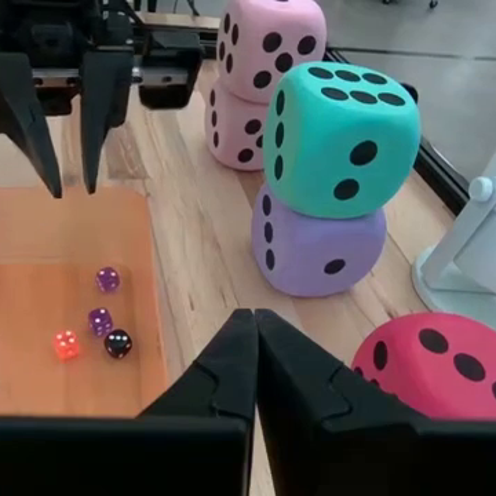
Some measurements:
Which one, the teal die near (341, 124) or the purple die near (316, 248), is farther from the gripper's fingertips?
purple die
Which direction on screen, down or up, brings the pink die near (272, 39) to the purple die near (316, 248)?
down
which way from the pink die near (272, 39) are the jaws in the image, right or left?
left
